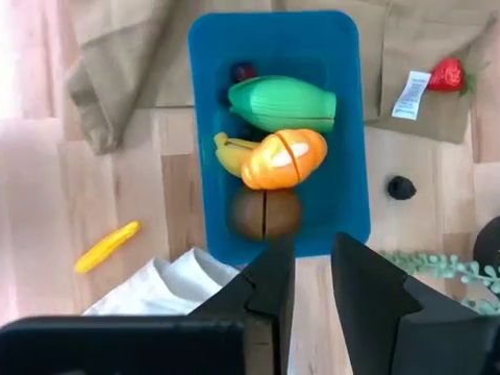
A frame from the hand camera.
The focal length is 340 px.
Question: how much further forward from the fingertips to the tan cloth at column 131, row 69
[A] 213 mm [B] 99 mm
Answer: [A] 213 mm

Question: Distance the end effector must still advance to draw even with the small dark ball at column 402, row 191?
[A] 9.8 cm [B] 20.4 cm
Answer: [B] 20.4 cm

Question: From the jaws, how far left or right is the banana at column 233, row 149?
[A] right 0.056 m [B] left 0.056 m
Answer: [B] left 0.056 m

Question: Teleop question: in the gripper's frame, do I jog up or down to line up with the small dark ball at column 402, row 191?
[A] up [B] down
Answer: [B] down

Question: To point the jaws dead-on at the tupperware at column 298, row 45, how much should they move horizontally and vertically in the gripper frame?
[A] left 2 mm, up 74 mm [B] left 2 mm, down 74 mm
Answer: [A] left 2 mm, up 74 mm

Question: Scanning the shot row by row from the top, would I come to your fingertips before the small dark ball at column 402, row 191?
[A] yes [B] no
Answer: [B] no

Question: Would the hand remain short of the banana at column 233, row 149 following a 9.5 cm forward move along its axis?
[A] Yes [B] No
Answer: [A] Yes

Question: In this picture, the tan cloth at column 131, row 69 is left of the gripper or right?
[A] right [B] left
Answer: [B] left

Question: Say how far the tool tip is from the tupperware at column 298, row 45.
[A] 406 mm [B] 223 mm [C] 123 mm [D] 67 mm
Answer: [B] 223 mm

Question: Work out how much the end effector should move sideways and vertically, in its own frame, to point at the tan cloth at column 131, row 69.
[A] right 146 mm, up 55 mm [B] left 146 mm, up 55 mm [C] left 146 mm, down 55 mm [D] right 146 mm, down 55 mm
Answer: [B] left 146 mm, up 55 mm

